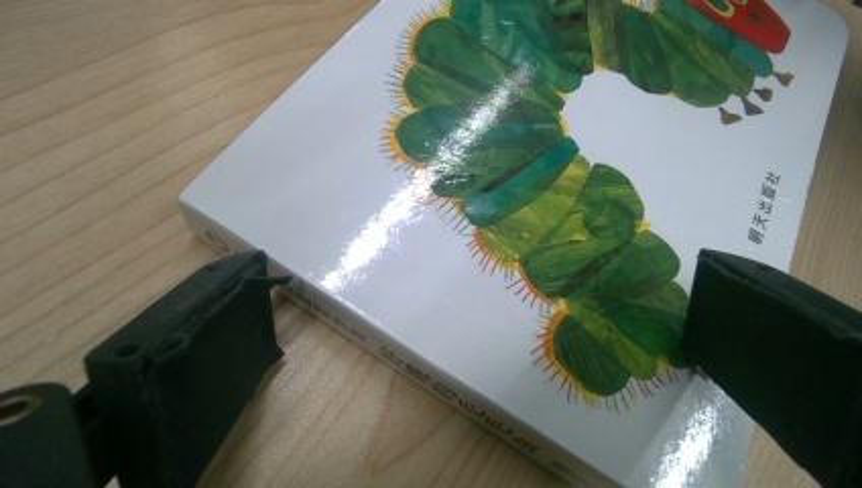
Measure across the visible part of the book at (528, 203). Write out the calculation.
Physical span: about 13.5 cm
Edges: (240, 136), (788, 265)
Span in pixels = sqrt((788 - 240)^2 + (265 - 136)^2) = 563 px
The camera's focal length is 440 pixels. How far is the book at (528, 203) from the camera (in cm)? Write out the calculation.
Distance from the camera = focal length * physical span / span in pixels = 440 * 13.5 / 563 = 10.6 cm
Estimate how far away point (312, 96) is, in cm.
10.1
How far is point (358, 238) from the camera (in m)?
0.087
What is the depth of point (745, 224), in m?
0.115
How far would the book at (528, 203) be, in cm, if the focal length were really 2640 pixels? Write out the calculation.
Distance from the camera = focal length * physical span / span in pixels = 2640 * 13.5 / 563 = 63.3 cm
